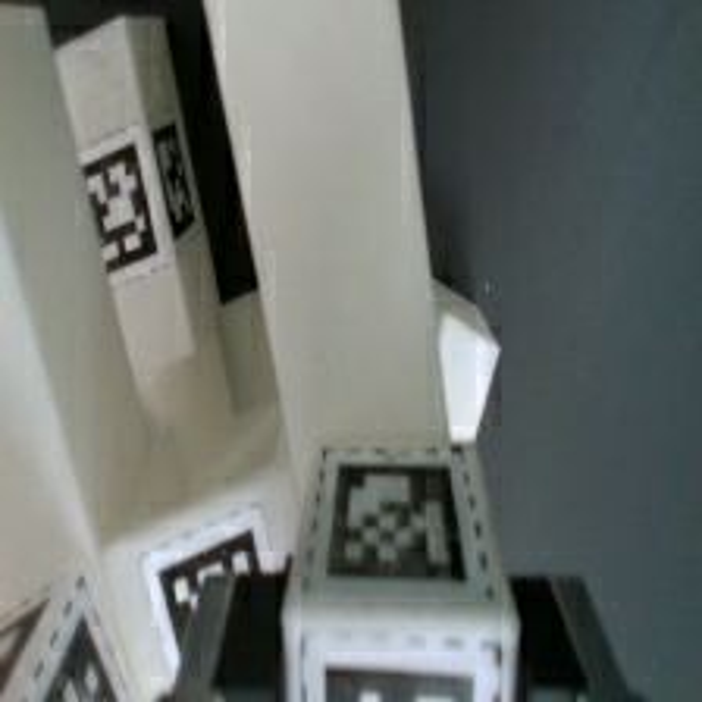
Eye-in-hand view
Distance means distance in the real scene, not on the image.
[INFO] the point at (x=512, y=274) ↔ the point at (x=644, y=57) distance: 6.4 centimeters
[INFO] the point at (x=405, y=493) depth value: 7.8 centimeters
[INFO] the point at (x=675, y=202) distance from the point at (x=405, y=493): 17.1 centimeters
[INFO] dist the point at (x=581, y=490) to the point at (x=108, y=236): 19.3 centimeters
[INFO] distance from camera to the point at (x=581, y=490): 21.5 centimeters
